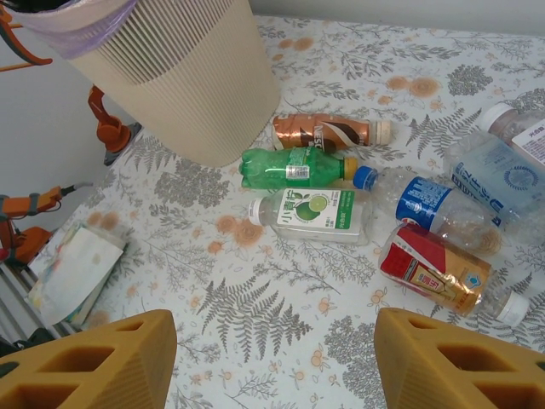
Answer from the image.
Is rightward gripper motion going to take it toward the red-and-gold-labelled bottle at column 434, row 273? Reply YES or NO. YES.
In the camera image, which side of the green blue-capped bottle at column 294, row 168 is the gripper on: left or right? Left.
Down or up in the picture: which way must the green blue-capped bottle at column 294, row 168 go to end up at the red-and-gold-labelled bottle at column 434, row 273? Down.
